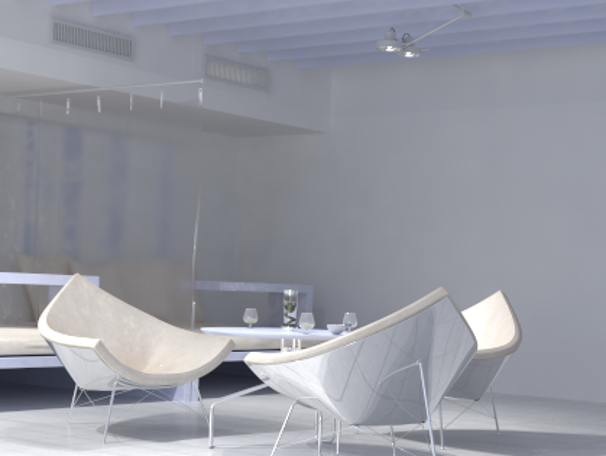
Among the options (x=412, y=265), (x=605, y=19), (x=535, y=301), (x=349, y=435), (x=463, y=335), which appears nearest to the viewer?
(x=463, y=335)

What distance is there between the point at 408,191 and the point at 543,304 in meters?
1.49

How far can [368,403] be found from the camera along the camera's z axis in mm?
4862

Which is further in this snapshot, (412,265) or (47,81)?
(412,265)

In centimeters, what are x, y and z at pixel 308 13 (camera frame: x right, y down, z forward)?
(4, -137, 844)

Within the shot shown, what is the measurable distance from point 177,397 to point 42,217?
5.77 feet

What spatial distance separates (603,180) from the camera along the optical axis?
9042mm

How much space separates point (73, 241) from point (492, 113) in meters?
3.25

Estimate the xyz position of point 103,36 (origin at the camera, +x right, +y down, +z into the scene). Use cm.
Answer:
(-131, -125, 874)

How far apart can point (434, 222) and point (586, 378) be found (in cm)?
176

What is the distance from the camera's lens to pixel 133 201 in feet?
27.3

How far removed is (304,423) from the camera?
688 cm

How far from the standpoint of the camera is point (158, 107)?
824cm

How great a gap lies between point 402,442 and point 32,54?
3.71 meters

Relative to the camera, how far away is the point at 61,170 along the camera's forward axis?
8.77m

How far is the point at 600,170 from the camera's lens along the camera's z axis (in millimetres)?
9059

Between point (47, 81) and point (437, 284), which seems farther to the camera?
point (437, 284)

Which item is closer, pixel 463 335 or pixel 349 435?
pixel 463 335

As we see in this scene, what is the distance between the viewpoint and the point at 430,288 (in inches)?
390

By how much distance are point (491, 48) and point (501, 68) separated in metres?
0.49

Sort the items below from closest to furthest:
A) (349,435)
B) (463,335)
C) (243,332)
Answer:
(463,335) → (243,332) → (349,435)

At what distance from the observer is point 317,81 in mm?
10520

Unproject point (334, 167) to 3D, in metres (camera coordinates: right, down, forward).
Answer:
(0.27, -0.49, 10.59)
